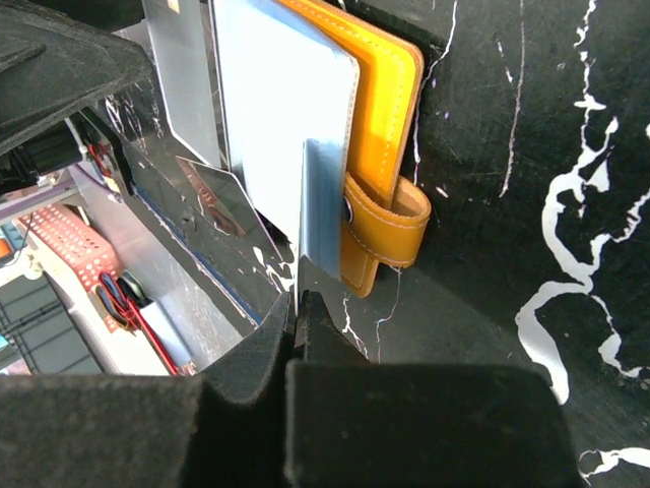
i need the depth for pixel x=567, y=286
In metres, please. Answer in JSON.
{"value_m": 0.113}

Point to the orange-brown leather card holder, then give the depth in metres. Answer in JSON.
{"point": [389, 81], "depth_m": 0.115}

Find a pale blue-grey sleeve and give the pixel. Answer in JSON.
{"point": [323, 193]}

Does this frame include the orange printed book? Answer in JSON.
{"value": false}

